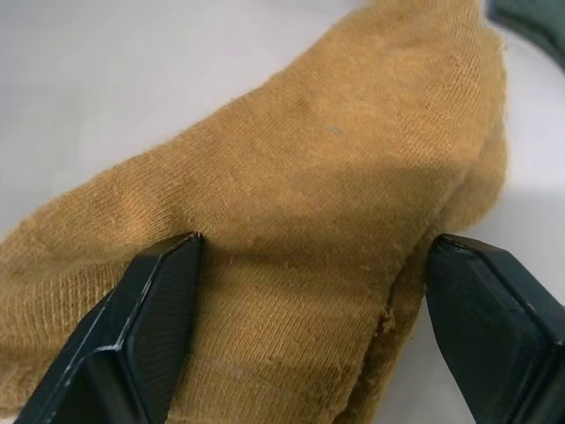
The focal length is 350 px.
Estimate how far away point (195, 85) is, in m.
0.124
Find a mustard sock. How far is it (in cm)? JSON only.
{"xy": [291, 203], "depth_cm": 9.3}
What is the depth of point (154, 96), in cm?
12.0
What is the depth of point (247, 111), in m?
0.110
